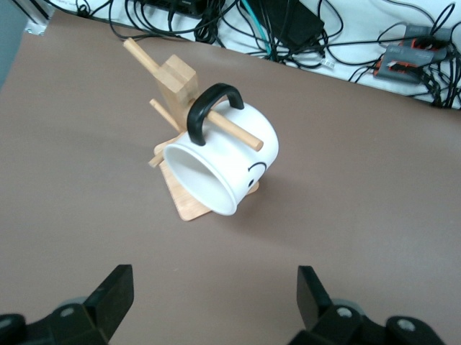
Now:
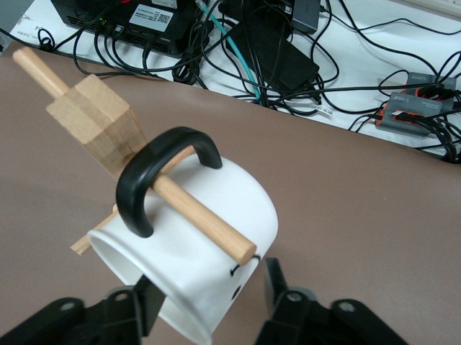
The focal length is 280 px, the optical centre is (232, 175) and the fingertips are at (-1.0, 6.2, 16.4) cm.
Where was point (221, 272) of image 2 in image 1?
[243, 165]
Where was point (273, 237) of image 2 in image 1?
[275, 155]
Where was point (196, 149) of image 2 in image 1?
[228, 96]
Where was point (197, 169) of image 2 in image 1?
[228, 110]
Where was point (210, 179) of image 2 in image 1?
[237, 115]
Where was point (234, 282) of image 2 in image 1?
[250, 175]
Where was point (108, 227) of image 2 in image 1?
[179, 141]
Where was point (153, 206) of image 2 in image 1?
[205, 129]
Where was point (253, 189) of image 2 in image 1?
[262, 121]
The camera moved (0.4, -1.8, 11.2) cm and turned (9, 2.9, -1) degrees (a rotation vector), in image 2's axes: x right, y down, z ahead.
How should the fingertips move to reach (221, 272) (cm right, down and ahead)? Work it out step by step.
Same point in image 1: (243, 165)
Lens distortion: small
With the camera's turn undone = (243, 165) rotated by (-9, -2.9, 1) degrees = (229, 209)
Parallax in y = 209 - 272 = -63 px
Pixels from centre = 209 - 175 = 34 px
Depth = (focal length × move down - pixels from centre × move ahead) / parallax = (280 × (-1.8) - 34 × 11.2) / (-63) = (-504 - 380.8) / (-63) = -884.8 / (-63) = 14.0 cm
Right of the camera = (x - centre x) × depth / focal length = (221 - 232) × 14.0 / 280 = -0.6 cm
Down from the camera = (y - centre y) × depth / focal length = (272 - 175) × 14.0 / 280 = 4.8 cm
Offset = (right, down, depth) - fingertips = (-0.6, 4.8, 14.0) - (-1.0, 6.2, 16.4) = (0.4, -1.4, -2.4) cm
Between the fingers? maybe
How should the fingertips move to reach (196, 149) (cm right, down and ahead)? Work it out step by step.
Same point in image 1: (228, 96)
Lens distortion: small
With the camera's turn undone = (228, 96) rotated by (-9, -2.9, 1) degrees = (215, 142)
Parallax in x = 215 - 196 = 19 px
Pixels from centre = 215 - 232 = -17 px
Depth = (focal length × move right - pixels from centre × move ahead) / parallax = (280 × 0.4 - (-17) × 11.2) / 19 = (112 - (-190.4)) / 19 = 302.4 / 19 = 15.9 cm
Right of the camera = (x - centre x) × depth / focal length = (196 - 232) × 15.9 / 280 = -2.0 cm
Down from the camera = (y - centre y) × depth / focal length = (149 - 175) × 15.9 / 280 = -1.5 cm
Offset = (right, down, depth) - fingertips = (-2.0, -1.5, 15.9) - (-1.0, 6.2, 16.4) = (-1.0, -7.7, -0.5) cm
Between the fingers? no
